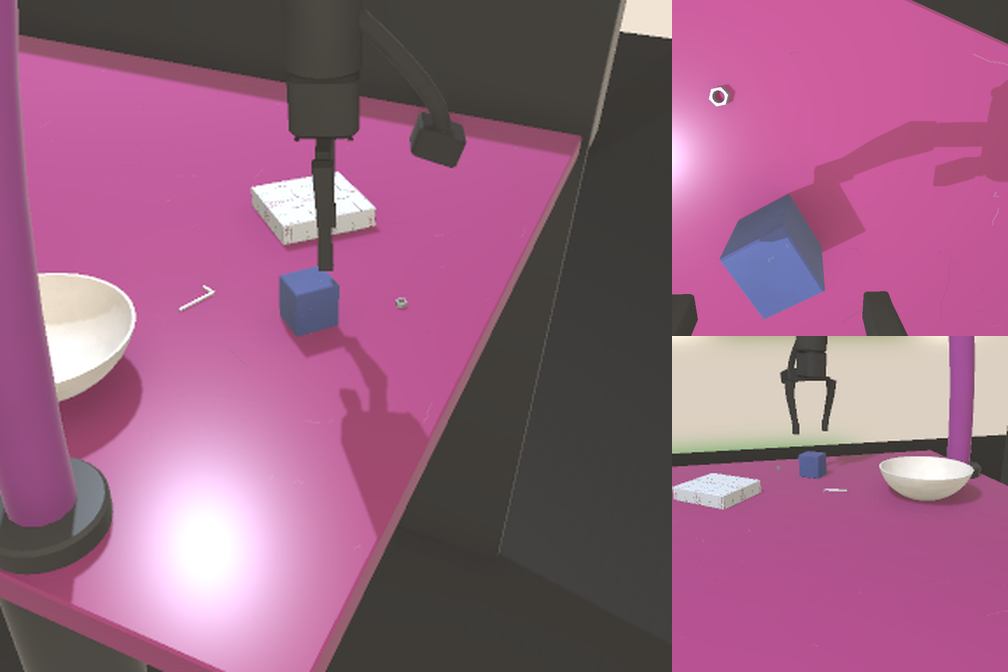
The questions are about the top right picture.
How far into the scene is the nut, counting from the camera?
Answer: That's 0.17 m.
How far is the fingertip position from the block at pixel column 775, row 258?
Answer: 0.04 m from the fingertips.
How big is the sideways gap from the hand to the nut, and which way?
Answer: Around 0.04 m left.
Based on the wrist camera, what up or down move of the end effector aligns it with the nut?
Answer: Approximately 0.07 m up.
